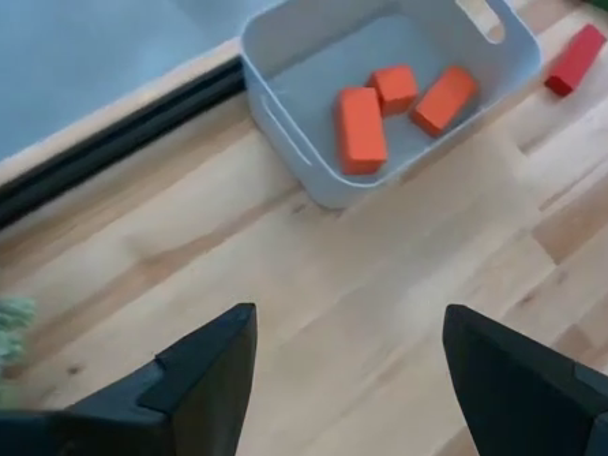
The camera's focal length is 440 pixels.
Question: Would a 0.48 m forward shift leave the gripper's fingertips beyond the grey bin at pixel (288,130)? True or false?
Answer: True.

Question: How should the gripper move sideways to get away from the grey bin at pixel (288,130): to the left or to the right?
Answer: Right.

